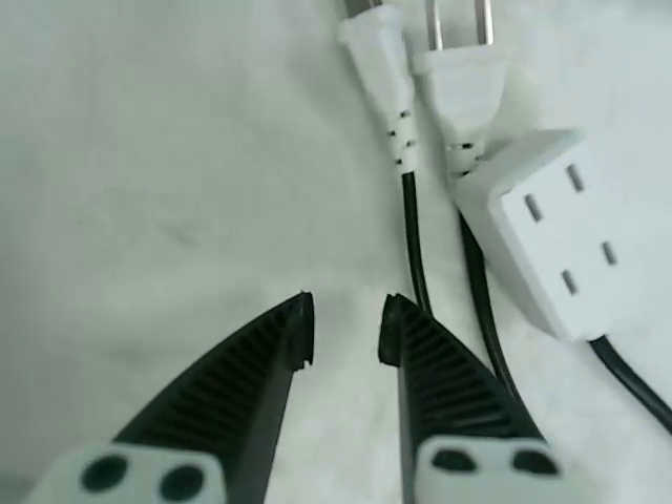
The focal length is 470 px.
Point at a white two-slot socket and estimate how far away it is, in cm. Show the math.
Location: (530, 204)
Endpoints: (508, 146), (605, 332)
Apparent span = √((605 − 508)² + (332 − 146)²) = 210 px
Physical span ≈ 5.3 cm
Depth = focal length × physical span / apparent span = 470 × 5.3 / 210 = 11.9 cm
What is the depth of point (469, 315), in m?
0.14
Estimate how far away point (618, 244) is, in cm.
11.5
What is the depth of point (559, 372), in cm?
14.2
